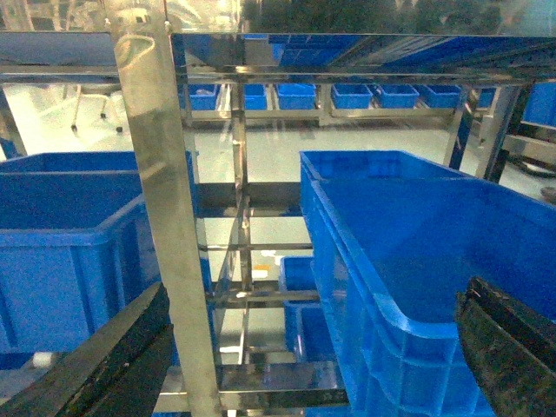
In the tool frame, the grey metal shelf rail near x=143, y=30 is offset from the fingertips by 96 millimeters to the left, 60 millimeters up and 171 millimeters forward.
